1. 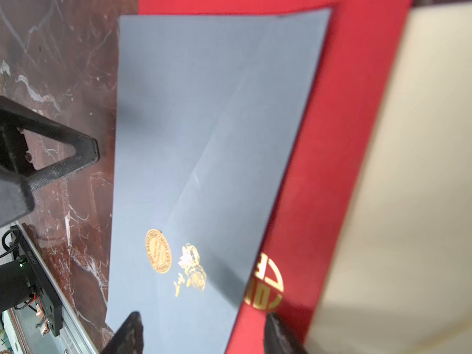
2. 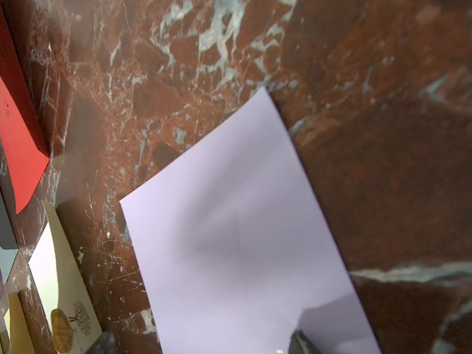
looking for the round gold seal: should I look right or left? Left
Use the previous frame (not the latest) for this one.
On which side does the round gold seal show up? Left
